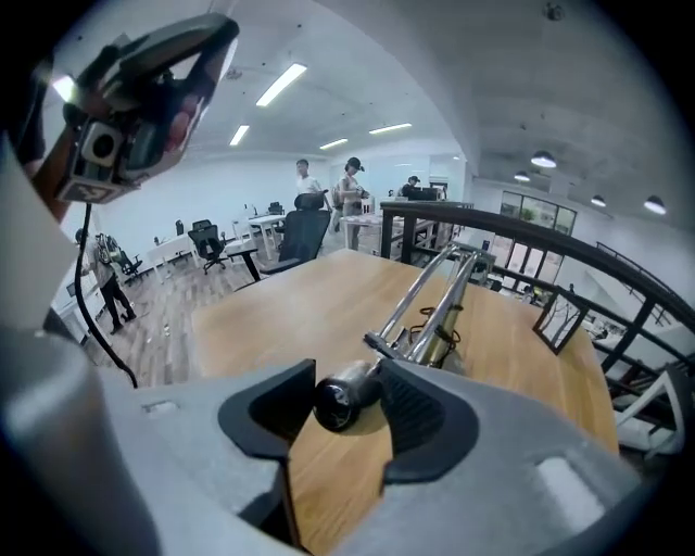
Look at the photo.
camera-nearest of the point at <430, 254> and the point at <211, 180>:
the point at <430, 254>
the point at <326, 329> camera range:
0.39 m
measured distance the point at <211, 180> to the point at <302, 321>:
5.54 m
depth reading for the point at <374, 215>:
2.21 m
